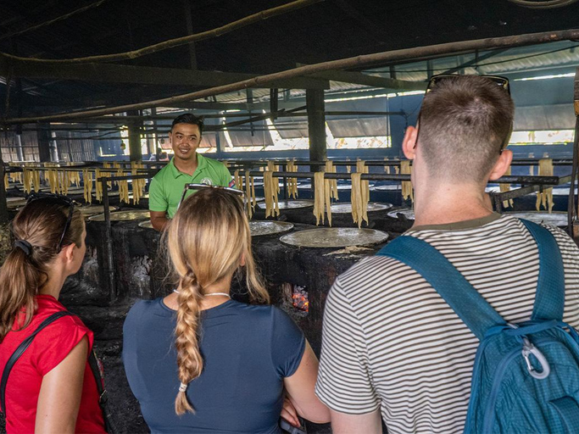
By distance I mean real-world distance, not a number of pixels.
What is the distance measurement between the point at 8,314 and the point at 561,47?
35.2 feet

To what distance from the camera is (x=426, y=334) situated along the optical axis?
1048 millimetres

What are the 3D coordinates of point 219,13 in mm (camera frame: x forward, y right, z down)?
(7086, -990, -2902)

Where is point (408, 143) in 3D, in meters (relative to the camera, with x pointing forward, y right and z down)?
(1.25, 0.29, -0.18)

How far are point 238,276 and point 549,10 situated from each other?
4.91 meters

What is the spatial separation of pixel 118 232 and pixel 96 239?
0.64 m

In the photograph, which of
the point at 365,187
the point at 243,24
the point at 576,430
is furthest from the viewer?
the point at 365,187

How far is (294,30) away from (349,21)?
0.86 metres

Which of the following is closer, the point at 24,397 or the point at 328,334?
the point at 328,334

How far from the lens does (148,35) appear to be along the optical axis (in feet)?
27.1

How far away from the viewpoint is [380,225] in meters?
5.54

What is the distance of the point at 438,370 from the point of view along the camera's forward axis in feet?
3.49

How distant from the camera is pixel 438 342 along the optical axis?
105 centimetres

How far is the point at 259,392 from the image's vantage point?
1367 mm

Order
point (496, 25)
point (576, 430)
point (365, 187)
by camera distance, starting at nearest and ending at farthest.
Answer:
1. point (576, 430)
2. point (365, 187)
3. point (496, 25)

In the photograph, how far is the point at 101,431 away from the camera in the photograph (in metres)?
1.79

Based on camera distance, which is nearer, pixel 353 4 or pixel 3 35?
pixel 3 35

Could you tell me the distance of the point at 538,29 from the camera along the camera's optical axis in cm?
614

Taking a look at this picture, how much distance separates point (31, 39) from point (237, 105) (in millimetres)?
4316

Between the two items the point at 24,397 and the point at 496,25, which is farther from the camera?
the point at 496,25

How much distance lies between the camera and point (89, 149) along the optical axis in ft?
75.3

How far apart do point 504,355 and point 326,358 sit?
38cm

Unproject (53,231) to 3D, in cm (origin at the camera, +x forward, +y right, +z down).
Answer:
(176, -84, 5)
